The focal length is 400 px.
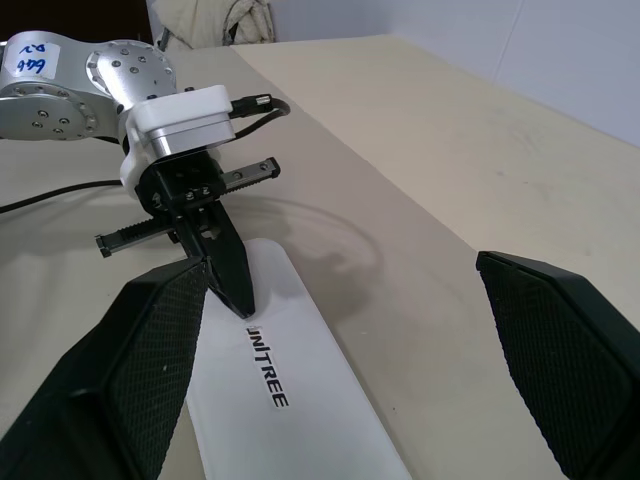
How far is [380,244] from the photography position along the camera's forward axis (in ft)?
1.12

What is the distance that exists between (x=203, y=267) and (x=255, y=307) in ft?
0.52

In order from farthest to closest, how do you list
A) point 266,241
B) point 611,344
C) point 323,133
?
point 323,133 > point 266,241 > point 611,344

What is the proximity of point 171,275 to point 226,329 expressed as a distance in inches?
6.90

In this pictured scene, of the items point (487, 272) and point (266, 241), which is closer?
point (487, 272)

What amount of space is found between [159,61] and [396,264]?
234 mm

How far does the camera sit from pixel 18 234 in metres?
0.32

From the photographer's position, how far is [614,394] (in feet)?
0.19

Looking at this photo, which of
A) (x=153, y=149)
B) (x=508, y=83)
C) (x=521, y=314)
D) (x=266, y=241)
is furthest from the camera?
(x=508, y=83)

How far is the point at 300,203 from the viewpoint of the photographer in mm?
381

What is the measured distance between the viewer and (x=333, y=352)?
23.8cm

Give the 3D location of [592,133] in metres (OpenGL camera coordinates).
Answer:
(0.401, 0.153, -0.561)

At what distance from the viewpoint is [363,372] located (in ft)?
0.79

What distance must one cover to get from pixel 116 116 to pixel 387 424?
0.862ft

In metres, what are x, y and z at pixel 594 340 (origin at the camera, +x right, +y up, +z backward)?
(0.045, -0.016, -0.062)

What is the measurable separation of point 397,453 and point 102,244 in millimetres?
206

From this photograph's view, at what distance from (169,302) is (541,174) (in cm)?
49.9

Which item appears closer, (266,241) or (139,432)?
(139,432)

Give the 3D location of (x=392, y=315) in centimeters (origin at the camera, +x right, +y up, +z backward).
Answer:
(5.4, -5.3, -27.5)

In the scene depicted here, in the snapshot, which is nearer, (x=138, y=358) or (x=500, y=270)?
(x=138, y=358)

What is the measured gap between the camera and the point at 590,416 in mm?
63

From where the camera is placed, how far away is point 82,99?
25.5cm

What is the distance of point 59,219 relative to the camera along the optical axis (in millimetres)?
339
